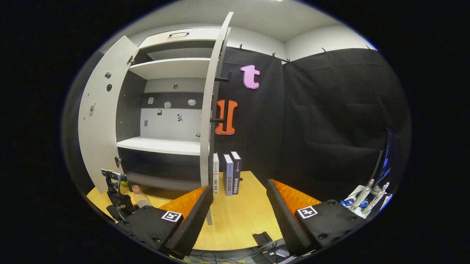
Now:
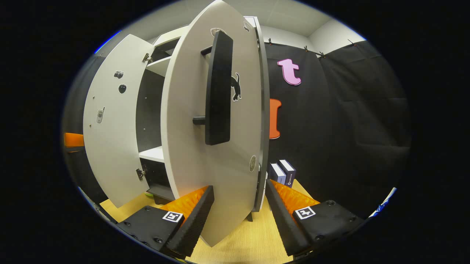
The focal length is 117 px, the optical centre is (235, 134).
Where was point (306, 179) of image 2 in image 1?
[259, 171]
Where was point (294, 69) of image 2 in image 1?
[255, 75]
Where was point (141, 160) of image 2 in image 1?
[118, 148]
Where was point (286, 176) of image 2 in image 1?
[234, 163]
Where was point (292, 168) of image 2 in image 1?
[239, 158]
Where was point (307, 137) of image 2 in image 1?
[259, 134]
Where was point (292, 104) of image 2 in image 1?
[248, 105]
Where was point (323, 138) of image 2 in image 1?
[275, 136]
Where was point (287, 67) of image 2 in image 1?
[248, 72]
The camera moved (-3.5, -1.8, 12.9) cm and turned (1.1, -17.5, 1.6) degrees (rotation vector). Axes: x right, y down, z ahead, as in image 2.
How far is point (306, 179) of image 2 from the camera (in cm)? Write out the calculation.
Same point in image 1: (259, 171)
Lens distortion: too large to triangulate
Depth ≈ 74.8 cm
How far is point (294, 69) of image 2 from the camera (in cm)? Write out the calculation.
Same point in image 1: (255, 75)
Lens distortion: too large to triangulate
Depth ≈ 69.9 cm
